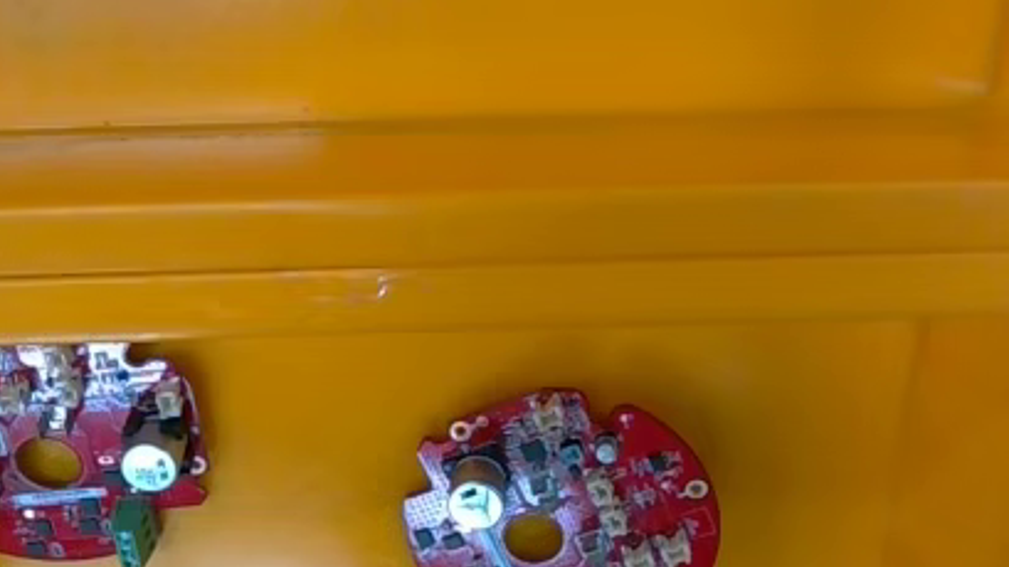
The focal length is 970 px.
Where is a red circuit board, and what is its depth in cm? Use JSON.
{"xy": [650, 516], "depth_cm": 28.1}
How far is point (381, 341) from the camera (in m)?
0.276
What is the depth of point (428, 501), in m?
0.287
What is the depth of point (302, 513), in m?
0.294
